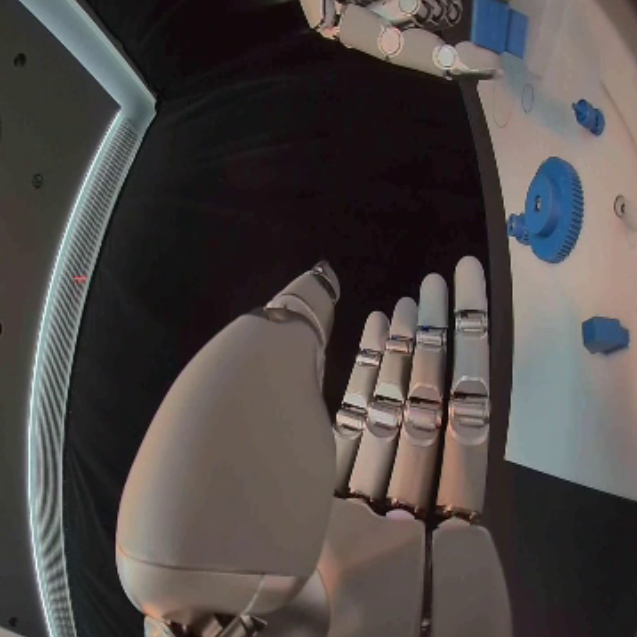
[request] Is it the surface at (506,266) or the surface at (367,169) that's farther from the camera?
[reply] The surface at (367,169)
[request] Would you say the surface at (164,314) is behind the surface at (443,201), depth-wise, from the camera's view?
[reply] Yes
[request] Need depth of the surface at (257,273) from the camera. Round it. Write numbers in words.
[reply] Sixty-six centimetres
